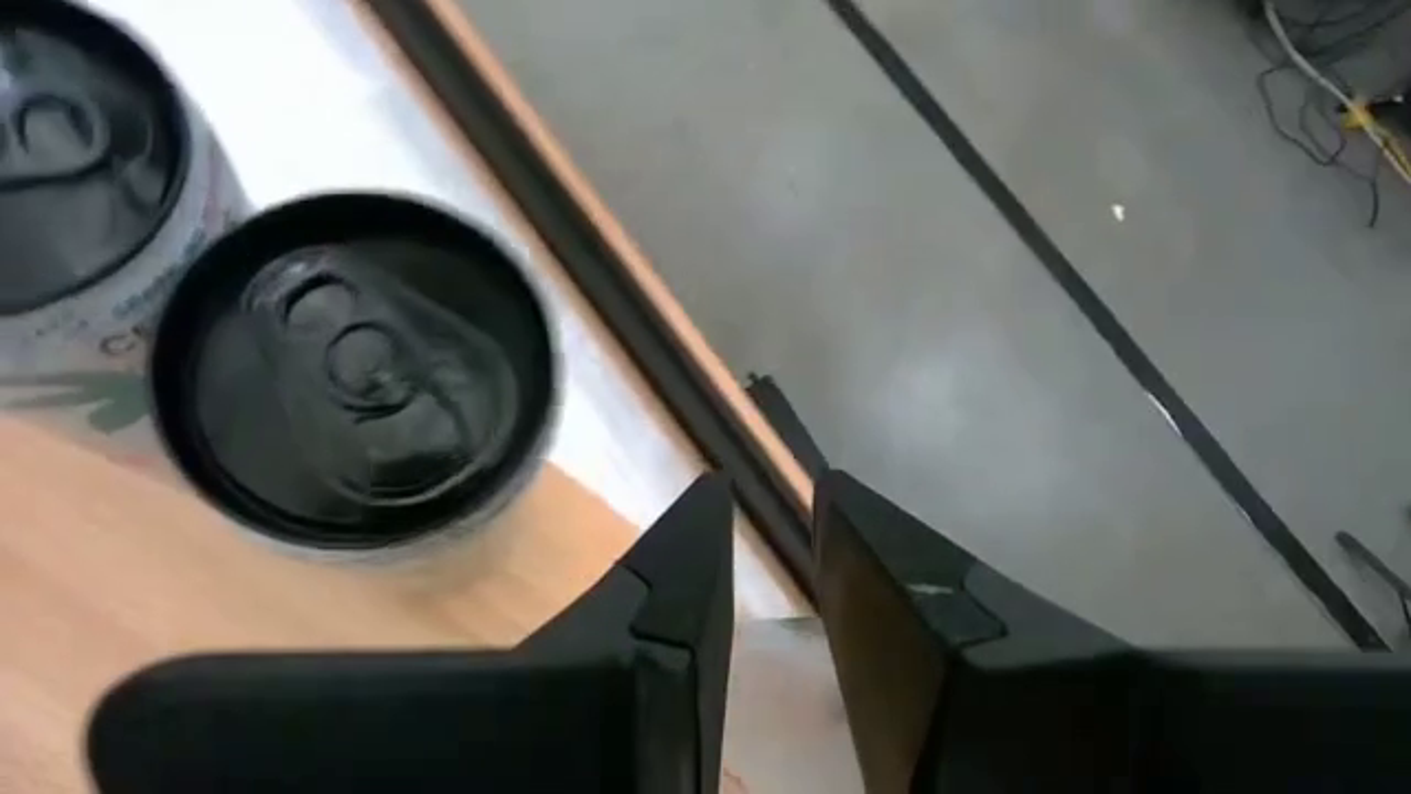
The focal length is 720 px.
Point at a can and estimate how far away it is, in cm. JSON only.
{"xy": [356, 367], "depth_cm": 10.2}
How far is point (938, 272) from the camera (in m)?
1.470
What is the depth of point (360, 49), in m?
0.335
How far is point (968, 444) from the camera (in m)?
1.374
